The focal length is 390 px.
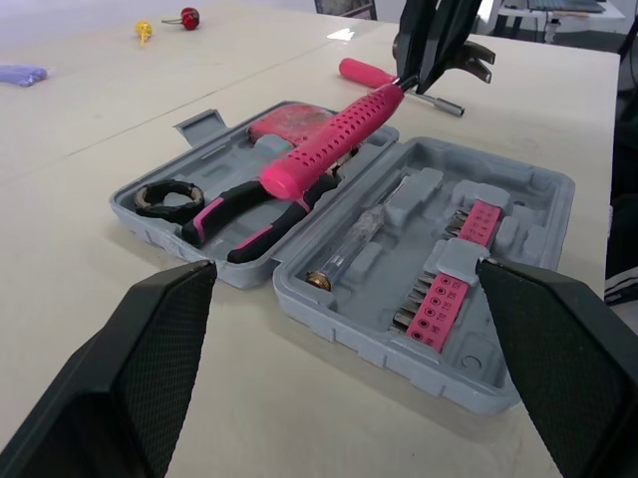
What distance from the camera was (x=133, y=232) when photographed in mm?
247

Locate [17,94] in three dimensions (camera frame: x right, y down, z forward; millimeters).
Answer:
(-343, -168, 446)

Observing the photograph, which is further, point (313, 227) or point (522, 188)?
point (522, 188)

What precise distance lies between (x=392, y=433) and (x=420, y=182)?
16.7 cm

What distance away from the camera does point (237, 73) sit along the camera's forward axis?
0.49 meters

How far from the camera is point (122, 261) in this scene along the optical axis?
0.744 ft

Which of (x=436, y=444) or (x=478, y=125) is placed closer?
(x=436, y=444)

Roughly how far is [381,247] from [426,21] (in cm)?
13.8

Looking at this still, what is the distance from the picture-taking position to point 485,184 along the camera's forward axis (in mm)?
263

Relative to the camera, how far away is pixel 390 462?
0.14 m

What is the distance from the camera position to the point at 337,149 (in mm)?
193

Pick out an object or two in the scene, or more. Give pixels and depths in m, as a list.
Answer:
- pink-handled screwdriver [364,73]: 0.457 m
- handle [334,134]: 0.196 m
- case [518,189]: 0.275 m

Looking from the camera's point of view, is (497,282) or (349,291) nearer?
(497,282)

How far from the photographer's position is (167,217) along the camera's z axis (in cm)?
23.9

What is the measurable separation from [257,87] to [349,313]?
0.35m

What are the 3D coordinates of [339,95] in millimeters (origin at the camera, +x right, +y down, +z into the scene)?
(26, -160, 429)

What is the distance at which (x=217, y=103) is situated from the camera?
415 millimetres
